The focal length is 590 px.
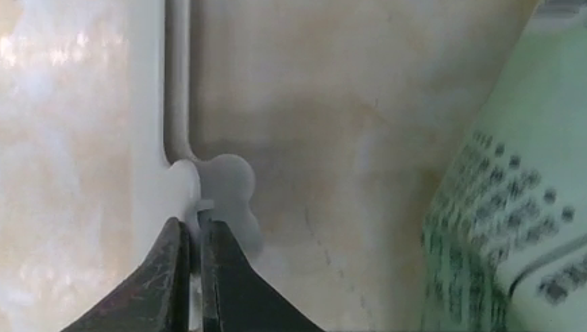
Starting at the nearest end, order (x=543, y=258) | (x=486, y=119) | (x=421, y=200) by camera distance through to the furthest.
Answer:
(x=543, y=258) → (x=486, y=119) → (x=421, y=200)

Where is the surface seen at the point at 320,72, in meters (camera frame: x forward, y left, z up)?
(0.183, -0.008, 0.029)

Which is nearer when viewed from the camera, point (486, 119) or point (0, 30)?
point (486, 119)

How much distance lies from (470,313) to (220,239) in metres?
0.053

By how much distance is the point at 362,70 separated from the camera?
0.185 m

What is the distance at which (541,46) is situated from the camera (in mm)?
129

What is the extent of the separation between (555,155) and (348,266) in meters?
0.096

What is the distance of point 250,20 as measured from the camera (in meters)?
0.176

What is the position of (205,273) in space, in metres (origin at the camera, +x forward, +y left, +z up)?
(0.109, 0.017, -0.020)

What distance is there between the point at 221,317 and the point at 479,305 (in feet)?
0.197

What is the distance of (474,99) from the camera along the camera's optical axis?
193mm

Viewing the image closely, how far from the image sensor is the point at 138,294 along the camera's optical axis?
93mm

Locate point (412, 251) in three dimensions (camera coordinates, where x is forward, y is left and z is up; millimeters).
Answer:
(200, -38, -28)

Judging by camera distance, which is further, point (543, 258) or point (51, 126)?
point (51, 126)

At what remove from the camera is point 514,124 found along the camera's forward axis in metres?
0.119

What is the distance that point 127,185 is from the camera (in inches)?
7.07

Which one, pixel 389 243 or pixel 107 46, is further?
pixel 389 243

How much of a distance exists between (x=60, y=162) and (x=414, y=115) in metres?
0.113

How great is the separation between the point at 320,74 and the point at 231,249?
0.081 metres

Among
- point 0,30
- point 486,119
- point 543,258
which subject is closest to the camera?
point 543,258

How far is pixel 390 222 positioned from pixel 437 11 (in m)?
0.068

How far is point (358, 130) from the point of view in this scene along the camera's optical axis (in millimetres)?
189

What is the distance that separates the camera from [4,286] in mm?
179
